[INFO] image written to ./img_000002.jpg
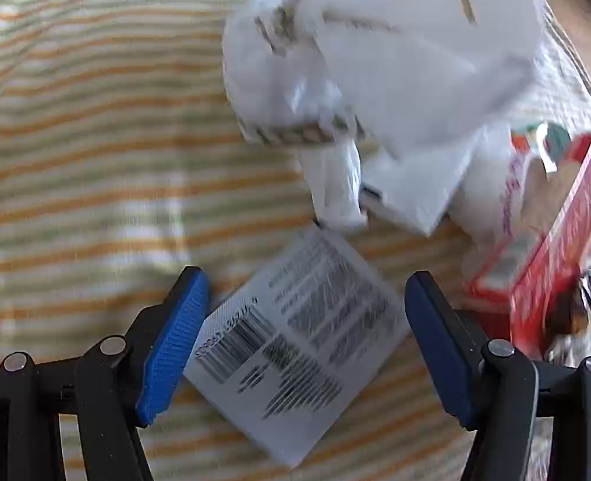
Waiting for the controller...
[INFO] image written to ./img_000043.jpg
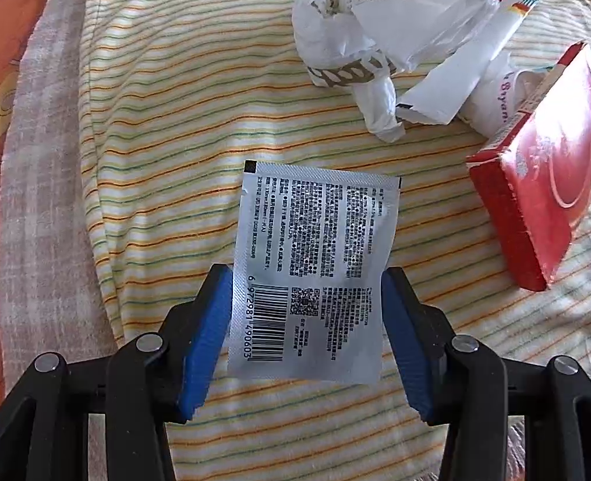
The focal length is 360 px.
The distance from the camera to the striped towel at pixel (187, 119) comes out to 7.0 inches.
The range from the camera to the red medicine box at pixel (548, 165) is 5.2 inches.
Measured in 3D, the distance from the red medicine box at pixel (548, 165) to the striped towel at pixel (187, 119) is 7.2 inches.
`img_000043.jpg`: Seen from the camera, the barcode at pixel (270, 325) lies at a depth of 4.9 inches.
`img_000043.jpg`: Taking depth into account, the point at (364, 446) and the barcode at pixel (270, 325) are 3.0 inches apart.
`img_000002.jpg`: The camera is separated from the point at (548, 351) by 4.9 inches.
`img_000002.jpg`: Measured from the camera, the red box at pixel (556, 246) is 4.5 inches away.
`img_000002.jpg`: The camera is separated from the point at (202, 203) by 5.0 inches.
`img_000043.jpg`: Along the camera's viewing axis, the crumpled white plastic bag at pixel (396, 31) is 5.3 inches out.
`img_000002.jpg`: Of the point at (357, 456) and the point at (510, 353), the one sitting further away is the point at (357, 456).
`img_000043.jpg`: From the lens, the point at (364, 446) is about 5.5 inches away.
